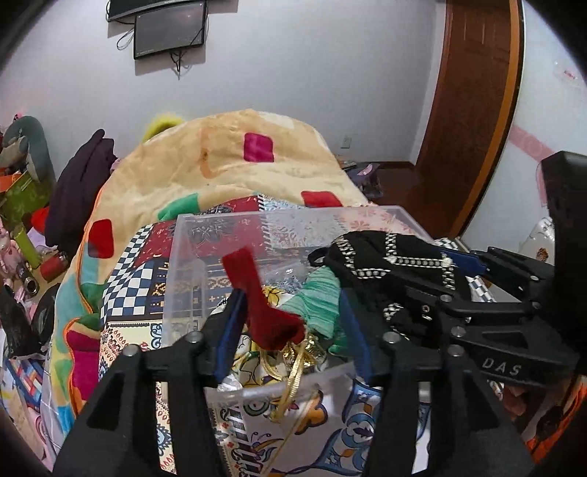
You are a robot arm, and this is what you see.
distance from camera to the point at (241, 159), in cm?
54.4 cm
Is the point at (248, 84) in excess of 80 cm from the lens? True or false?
true
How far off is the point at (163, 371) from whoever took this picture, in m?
0.061 m
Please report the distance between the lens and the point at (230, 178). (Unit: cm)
47.8 cm
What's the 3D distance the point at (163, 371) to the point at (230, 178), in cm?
46.3 cm
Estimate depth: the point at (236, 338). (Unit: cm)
9.2 cm
